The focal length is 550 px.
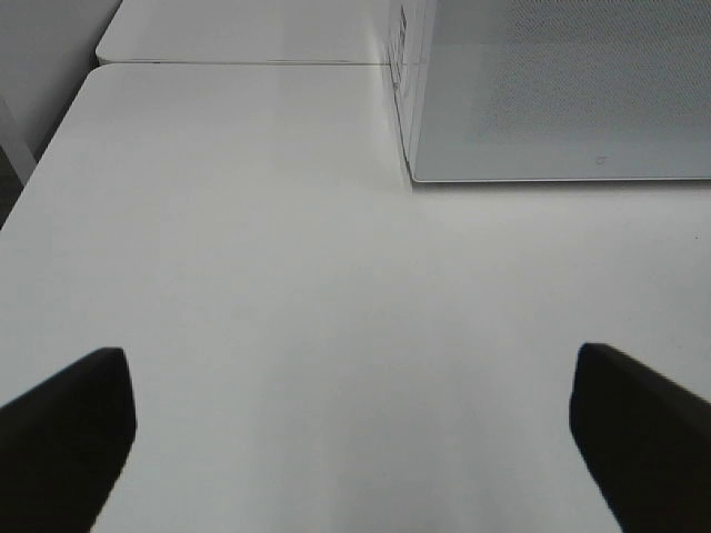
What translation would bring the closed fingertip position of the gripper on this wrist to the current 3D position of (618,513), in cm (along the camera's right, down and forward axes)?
(5.0, 1.9, -1.7)

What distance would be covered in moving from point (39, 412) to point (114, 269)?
15.77 inches

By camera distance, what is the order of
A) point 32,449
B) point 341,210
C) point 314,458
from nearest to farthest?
1. point 32,449
2. point 314,458
3. point 341,210

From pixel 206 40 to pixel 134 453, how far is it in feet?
1.836

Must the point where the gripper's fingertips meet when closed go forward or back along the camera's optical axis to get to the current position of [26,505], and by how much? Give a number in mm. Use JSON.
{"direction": "back", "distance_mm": 37}

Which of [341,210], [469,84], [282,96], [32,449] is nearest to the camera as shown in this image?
[32,449]

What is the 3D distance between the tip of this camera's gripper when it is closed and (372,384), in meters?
0.273

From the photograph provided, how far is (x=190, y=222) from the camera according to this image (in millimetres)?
499

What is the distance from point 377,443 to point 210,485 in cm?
10.6

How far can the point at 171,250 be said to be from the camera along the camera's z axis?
1.560ft

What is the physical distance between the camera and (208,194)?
52.5cm

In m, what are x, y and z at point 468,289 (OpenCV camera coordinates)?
(0.093, 0.038, 0.443)

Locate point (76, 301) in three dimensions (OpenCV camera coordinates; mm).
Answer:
(-219, 47, 438)

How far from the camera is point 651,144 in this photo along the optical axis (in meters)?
0.489

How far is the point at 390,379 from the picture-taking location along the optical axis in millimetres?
387

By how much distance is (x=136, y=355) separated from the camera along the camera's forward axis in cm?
40.1

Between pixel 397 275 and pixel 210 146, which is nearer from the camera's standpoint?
pixel 397 275

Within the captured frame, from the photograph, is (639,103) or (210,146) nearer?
(639,103)

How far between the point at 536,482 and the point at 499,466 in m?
0.023

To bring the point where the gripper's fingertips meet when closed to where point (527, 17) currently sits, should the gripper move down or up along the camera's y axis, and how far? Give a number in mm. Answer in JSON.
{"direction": "up", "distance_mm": 196}

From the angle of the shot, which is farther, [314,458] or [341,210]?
[341,210]

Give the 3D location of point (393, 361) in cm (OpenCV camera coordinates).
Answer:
(2.9, 8.6, 39.7)

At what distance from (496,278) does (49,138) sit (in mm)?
519

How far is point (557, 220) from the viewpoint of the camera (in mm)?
494

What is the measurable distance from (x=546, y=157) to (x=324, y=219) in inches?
8.14

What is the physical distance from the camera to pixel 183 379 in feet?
1.274

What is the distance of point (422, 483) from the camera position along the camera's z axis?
33.7cm
